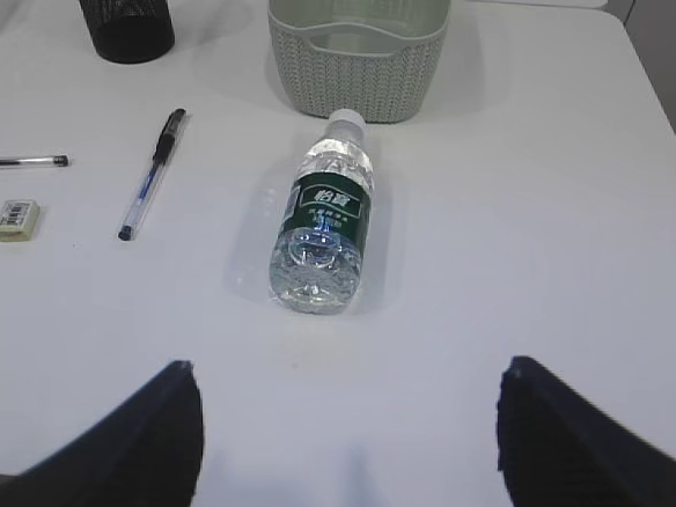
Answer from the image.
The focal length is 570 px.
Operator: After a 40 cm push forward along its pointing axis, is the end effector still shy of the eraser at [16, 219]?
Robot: No.
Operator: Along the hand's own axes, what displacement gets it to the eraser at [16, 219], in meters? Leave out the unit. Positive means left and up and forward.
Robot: (0.235, -0.075, 0.298)
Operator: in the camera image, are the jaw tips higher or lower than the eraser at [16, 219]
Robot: Lower.
